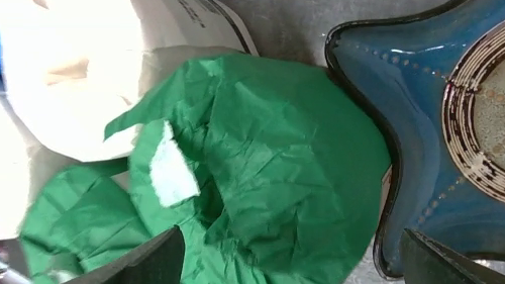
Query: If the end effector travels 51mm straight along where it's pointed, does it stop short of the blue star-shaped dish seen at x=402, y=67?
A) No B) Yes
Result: B)
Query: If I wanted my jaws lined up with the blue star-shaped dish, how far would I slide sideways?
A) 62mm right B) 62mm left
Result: A)
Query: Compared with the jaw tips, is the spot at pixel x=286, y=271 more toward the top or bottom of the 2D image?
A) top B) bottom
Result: B)
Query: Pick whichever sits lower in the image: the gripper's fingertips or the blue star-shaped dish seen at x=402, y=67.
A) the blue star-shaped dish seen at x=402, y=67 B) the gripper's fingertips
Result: B)
